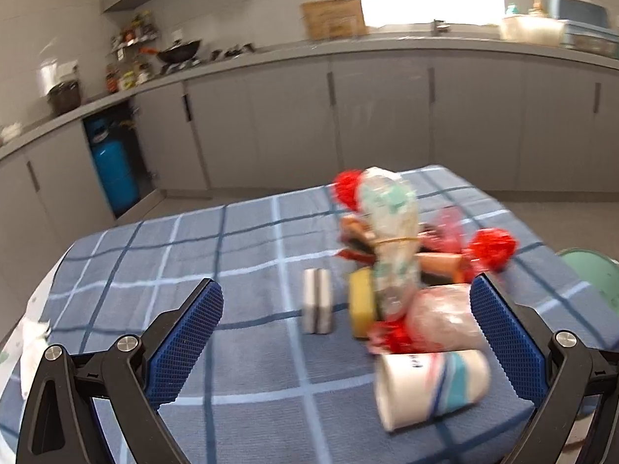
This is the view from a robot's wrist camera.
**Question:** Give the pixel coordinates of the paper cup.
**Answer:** (x=430, y=387)

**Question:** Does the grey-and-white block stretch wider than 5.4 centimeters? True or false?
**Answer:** False

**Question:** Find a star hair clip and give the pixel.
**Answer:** Not in frame

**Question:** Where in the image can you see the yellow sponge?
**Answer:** (x=361, y=307)

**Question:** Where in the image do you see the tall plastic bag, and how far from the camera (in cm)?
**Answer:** (x=391, y=234), 30.7 centimeters

